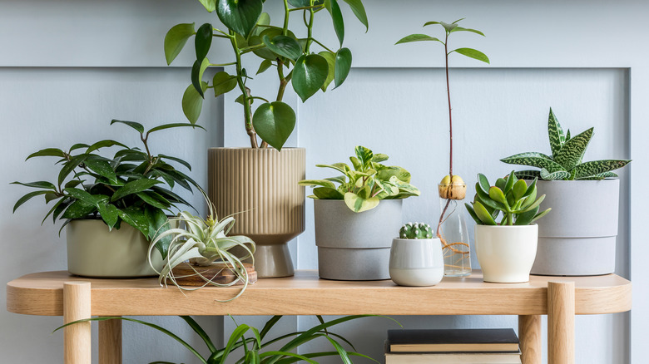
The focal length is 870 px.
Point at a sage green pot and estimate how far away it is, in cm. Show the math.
Position in the image: (108, 251)
Endpoints: (67, 242), (161, 263)
Size in pixels = √((161 − 67)² + (263 − 242)²) = 96 px
True size ≈ 14.1 cm
Distance from the camera = focal length × true size ÷ size in pixels = 870 × 14.1 ÷ 96 = 127.8 cm
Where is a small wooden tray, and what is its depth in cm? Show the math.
Position in the image: (211, 273)
Endpoints: (174, 274), (256, 274)
Size in pixels = 256 − 174 = 82 px
True size ≈ 11.5 cm
Distance from the camera = focal length × true size ÷ size in pixels = 870 × 11.5 ÷ 82 = 122.0 cm
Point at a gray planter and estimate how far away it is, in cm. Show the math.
Position in the image: (577, 228)
Endpoints: (565, 275), (590, 181)
Size in pixels = √((590 − 565)² + (275 − 181)²) = 97 px
True size ≈ 14.4 cm
Distance from the camera = focal length × true size ÷ size in pixels = 870 × 14.4 ÷ 97 = 129.2 cm
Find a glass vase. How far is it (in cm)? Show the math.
Position in the image: (454, 238)
Endpoints: (449, 199), (458, 276)
Size in pixels = √((458 − 449)² + (276 − 199)²) = 78 px
True size ≈ 12.0 cm
Distance from the camera = focal length × true size ÷ size in pixels = 870 × 12.0 ÷ 78 = 133.8 cm
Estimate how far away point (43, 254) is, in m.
1.485
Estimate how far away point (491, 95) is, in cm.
149.2
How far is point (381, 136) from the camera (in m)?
1.496
